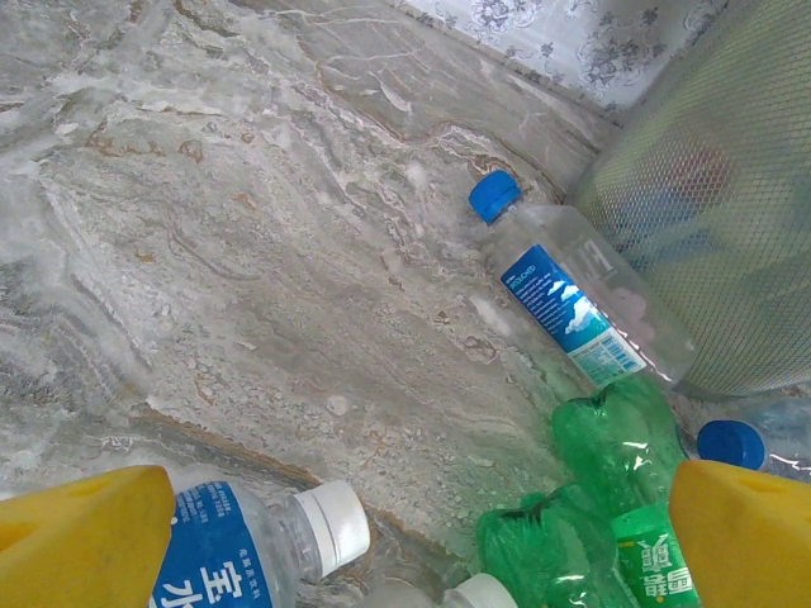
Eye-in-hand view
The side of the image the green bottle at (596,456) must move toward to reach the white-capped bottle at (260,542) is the left.
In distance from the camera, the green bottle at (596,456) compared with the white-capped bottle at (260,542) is farther.
